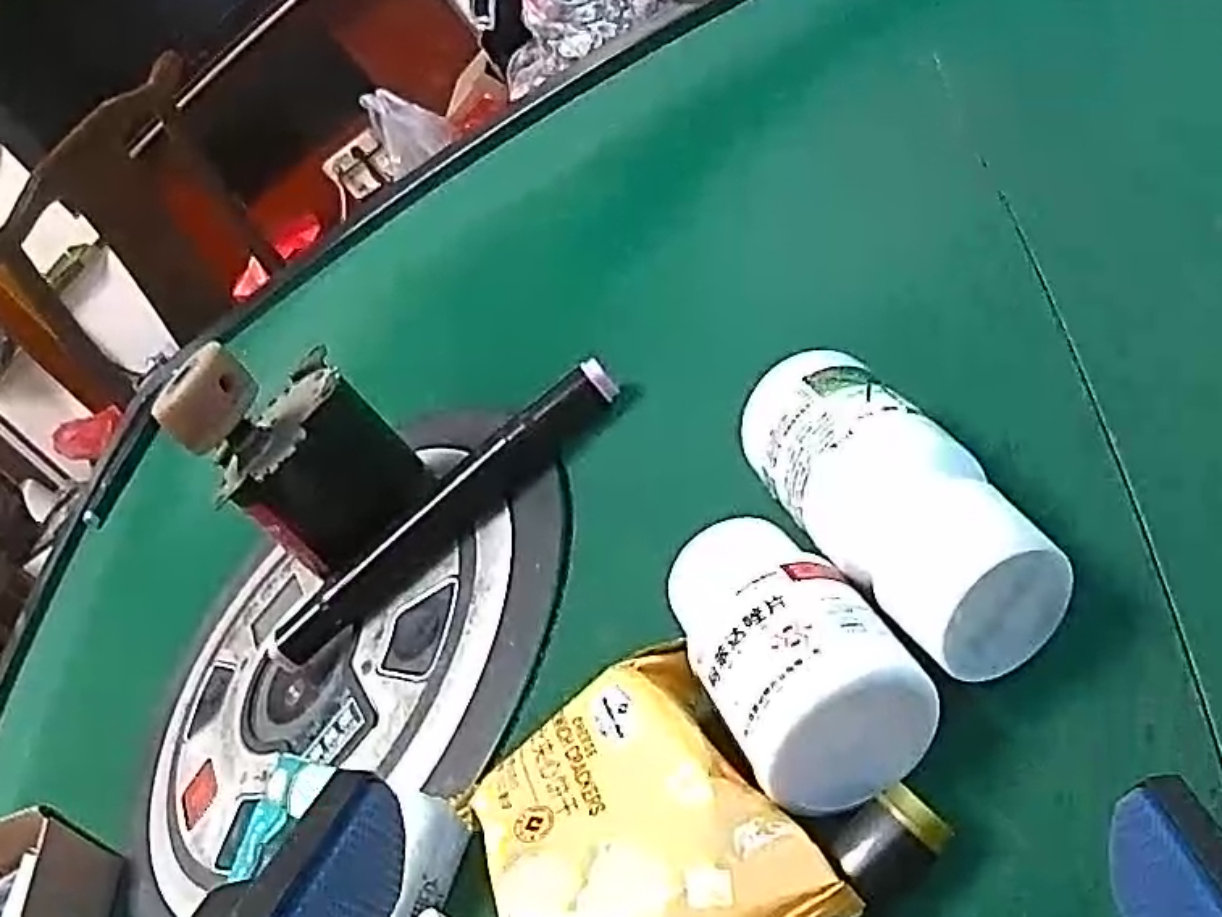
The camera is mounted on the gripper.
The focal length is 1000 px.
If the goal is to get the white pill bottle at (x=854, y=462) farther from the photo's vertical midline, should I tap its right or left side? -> Left.
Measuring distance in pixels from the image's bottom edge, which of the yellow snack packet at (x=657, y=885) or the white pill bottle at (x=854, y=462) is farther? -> The white pill bottle.
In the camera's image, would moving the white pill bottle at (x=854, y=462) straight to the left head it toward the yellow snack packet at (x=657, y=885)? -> Yes.
